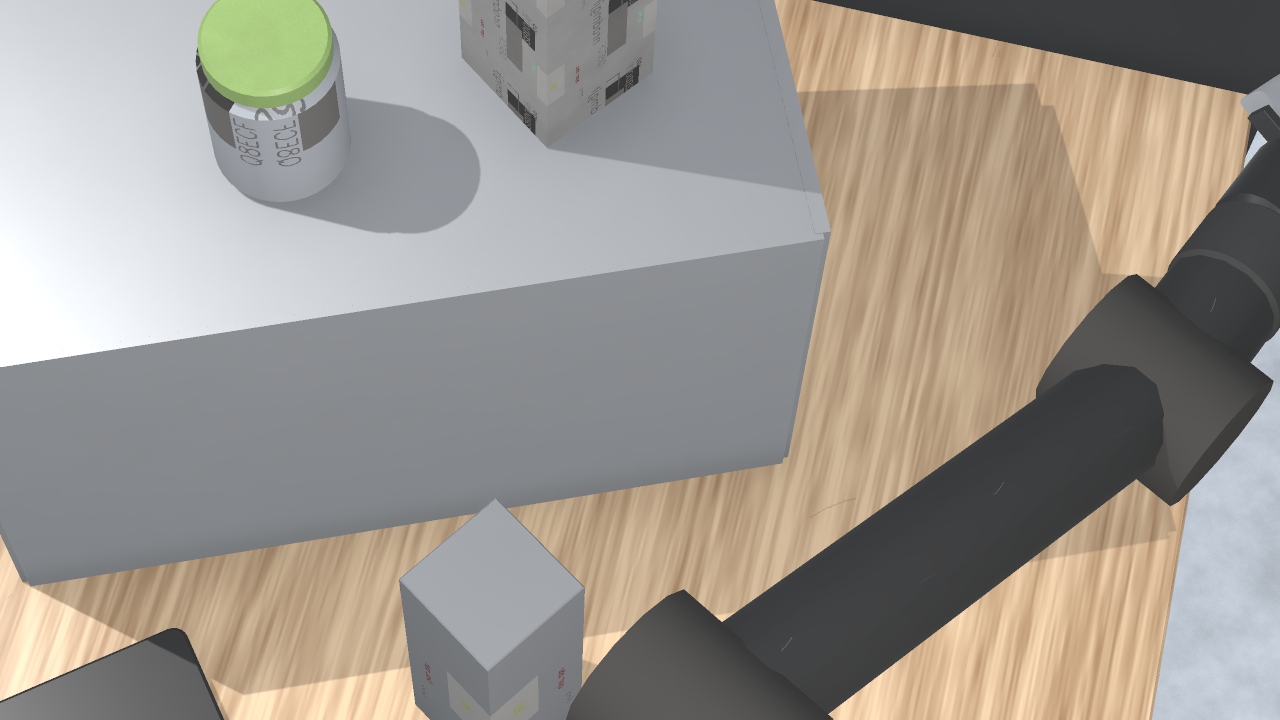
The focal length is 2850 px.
Question: Not the pixel distance, the real one: how far is the surface at 577,687 from the box at pixel 493,625, in feet?
Answer: 0.5 ft.

Question: what is distance of the jar at pixel 273,96 to the camera
Report lengths in feet.
Answer: 4.5 ft.

Question: If I'm looking through this camera, how far away is the surface at 90,649, in feet?
Answer: 5.5 ft.

Question: how far is the jar at pixel 273,96 from the surface at 1274,296 in real life
Report lengths in feet.
Answer: 1.7 ft.

